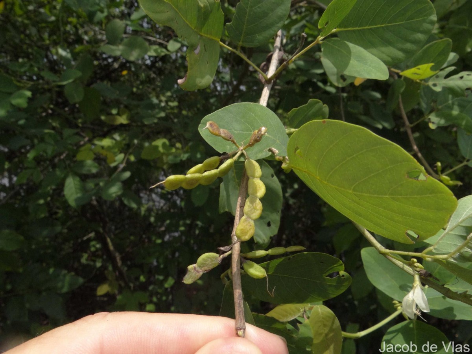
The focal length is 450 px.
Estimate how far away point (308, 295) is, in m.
0.263
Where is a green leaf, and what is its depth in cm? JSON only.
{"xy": [369, 179], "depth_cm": 19.6}
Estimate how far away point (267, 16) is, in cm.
28.4
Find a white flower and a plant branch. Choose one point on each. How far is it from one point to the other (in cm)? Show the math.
White flower: pixel (415, 301), depth ~ 23.4 cm
Plant branch: pixel (238, 259), depth ~ 21.8 cm
Difference across the image ~ 9.5 cm
Depth difference = 23.4 - 21.8 = 1.6 cm
Distance = sqrt(difference across the image**2 + depth difference**2) = sqrt(9.5**2 + 1.6**2) = 9.6 cm
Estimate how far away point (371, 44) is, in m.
0.297
